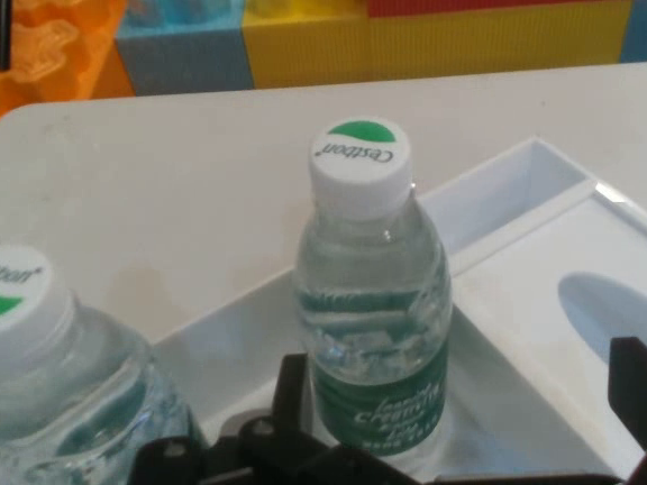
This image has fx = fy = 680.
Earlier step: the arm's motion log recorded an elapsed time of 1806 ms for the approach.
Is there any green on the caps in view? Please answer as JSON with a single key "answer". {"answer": "yes"}
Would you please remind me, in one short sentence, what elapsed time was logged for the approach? The logged elapsed time for the approach was 1806 ms.
From the camera, how far is the worktop seen at (x=178, y=206)? About 0.471 m.
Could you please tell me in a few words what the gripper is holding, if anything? Nothing that I can clearly see
So how far away from us is the spot at pixel (x=27, y=56) in this picture? That's 0.732 m.
From this vantage point, how far off is the box seen at (x=503, y=197)? Roughly 0.382 m.
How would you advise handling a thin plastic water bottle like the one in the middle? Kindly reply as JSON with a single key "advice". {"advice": "Grip it gently around the body, keep it upright, and avoid squeezing hard enough to crush the plastic."}
